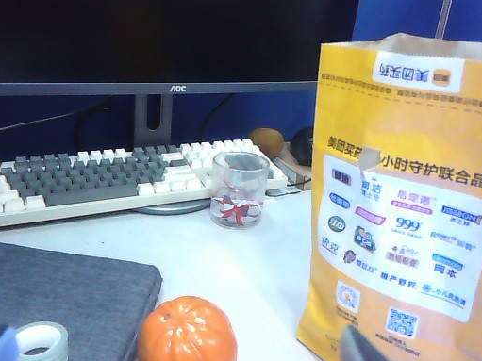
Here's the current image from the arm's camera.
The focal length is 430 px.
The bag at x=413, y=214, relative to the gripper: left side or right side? right
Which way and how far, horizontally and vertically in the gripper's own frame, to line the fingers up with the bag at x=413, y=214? right by 0.132 metres, down by 0.083 metres
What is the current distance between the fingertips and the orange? about 0.231 metres
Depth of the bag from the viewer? about 0.272 metres
